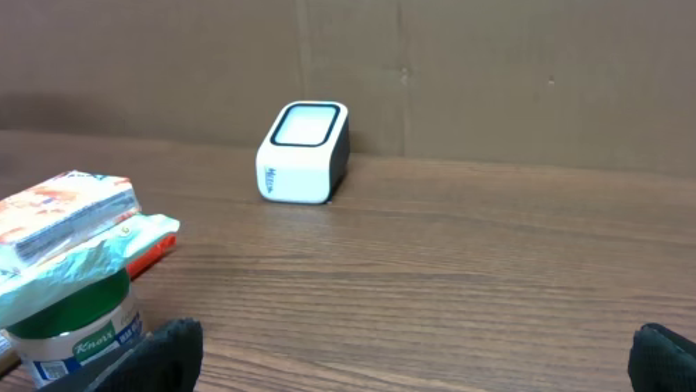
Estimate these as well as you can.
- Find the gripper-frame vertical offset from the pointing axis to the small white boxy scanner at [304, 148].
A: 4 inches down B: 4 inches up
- A
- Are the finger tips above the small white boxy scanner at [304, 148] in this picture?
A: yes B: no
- B
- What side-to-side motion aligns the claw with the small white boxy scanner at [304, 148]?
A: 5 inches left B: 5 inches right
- A
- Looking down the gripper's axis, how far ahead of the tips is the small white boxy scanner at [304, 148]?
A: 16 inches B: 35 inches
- A
